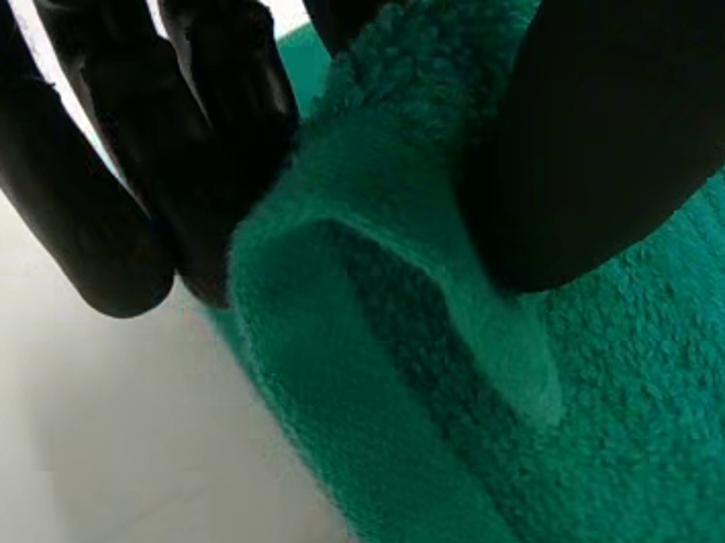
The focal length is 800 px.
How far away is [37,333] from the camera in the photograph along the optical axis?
0.747 feet

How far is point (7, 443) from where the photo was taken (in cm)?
20.6

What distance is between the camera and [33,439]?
0.205m

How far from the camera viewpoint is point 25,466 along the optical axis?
201mm

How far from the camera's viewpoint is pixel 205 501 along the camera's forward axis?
0.612 feet

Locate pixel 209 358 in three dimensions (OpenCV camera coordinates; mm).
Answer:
(-41, 23, 210)

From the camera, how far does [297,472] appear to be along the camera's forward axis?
18.8 centimetres

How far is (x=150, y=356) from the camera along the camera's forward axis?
214 millimetres

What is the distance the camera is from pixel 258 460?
0.191 metres

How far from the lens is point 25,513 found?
0.193 meters
